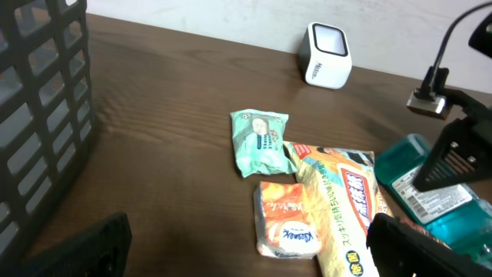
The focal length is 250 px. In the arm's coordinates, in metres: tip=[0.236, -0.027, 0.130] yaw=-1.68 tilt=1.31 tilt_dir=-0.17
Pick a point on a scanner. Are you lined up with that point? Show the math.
Scanner: pixel (327, 53)
Going straight down, the gripper lands: below the image
Error right in the image ≈ 0.166 m
Error up in the image ≈ 0.403 m
Image right, in the arm's axes = (cos(yaw), sin(yaw)) = (cos(-1.68), sin(-1.68)) = (-0.109, -0.994)
Image up, in the arm's axes = (-sin(yaw), cos(yaw)) = (0.994, -0.109)
Move = error right * image right + error up * image up = 0.166 * (-0.109, -0.994) + 0.403 * (0.994, -0.109) = (0.382, -0.209) m
Goal = tip + move = (0.236, -0.027) + (0.382, -0.209) = (0.618, -0.236) m
Distance to move = sqrt(0.382^2 + (-0.209)^2) = 0.435 m
Lined up (within 0.02 m)? 0.435 >= 0.02, so no
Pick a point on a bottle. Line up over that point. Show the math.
Bottle: pixel (430, 195)
Going straight down, the gripper lands: below the image
Error right in the image ≈ 0.242 m
Error up in the image ≈ 0.122 m
Image right, in the arm's axes = (cos(yaw), sin(yaw)) = (cos(-1.68), sin(-1.68)) = (-0.109, -0.994)
Image up, in the arm's axes = (-sin(yaw), cos(yaw)) = (0.994, -0.109)
Move = error right * image right + error up * image up = 0.242 * (-0.109, -0.994) + 0.122 * (0.994, -0.109) = (0.095, -0.254) m
Goal = tip + move = (0.236, -0.027) + (0.095, -0.254) = (0.331, -0.281) m
Distance to move = sqrt(0.095^2 + (-0.254)^2) = 0.271 m
Lined up already (within 0.02 m)? 0.271 >= 0.02, so no
